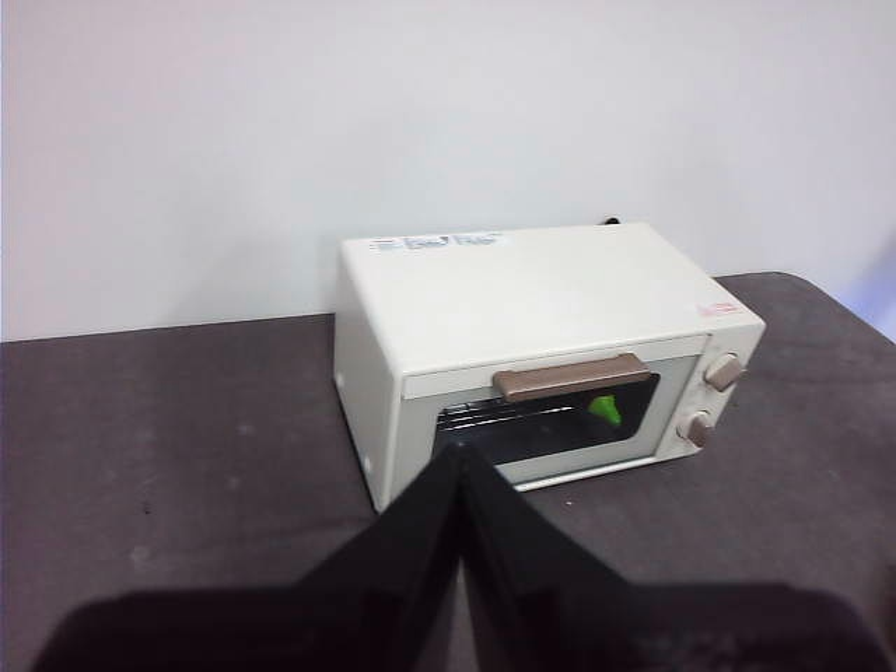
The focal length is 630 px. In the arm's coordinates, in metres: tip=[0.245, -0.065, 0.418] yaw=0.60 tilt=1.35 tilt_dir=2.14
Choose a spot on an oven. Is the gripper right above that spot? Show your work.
Oven: at (545, 350)
Going straight down, the gripper lands: below the picture
Gap right in the picture ~ 0.093 m
Gap up in the picture ~ 0.335 m
Picture right, in the arm's axes = (cos(yaw), sin(yaw)) = (cos(0.60), sin(0.60)) = (0.825, 0.565)
Picture up, in the arm's axes = (-sin(yaw), cos(yaw)) = (-0.565, 0.825)
Move = gap right * picture right + gap up * picture up = 0.093 * (0.825, 0.565) + 0.335 * (-0.565, 0.825) = (-0.113, 0.329) m
Target = tip + move = (0.245, -0.065) + (-0.113, 0.329) = (0.132, 0.264) m
Length of the move = sqrt((-0.113)**2 + 0.329**2) = 0.348 m
Lined up (within 0.02 m)? 0.348 >= 0.02, so no
